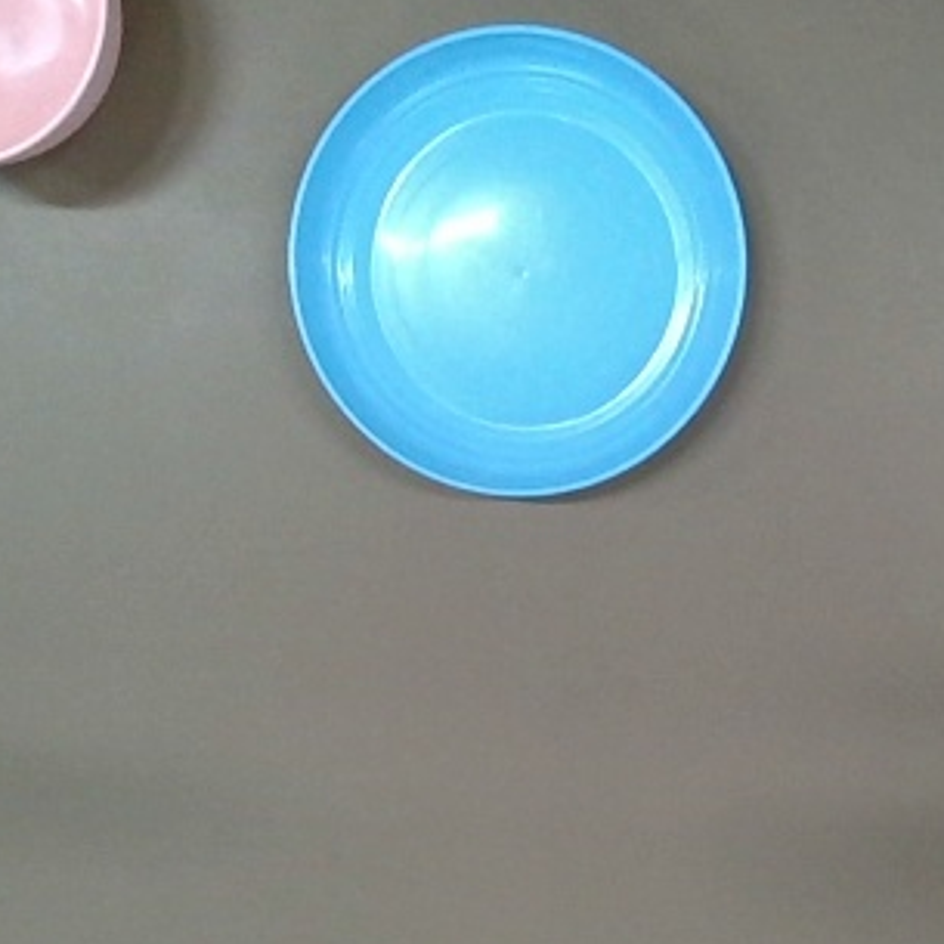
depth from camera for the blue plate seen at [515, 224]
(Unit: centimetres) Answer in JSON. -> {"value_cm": 53.0}
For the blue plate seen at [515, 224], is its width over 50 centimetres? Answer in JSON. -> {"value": false}
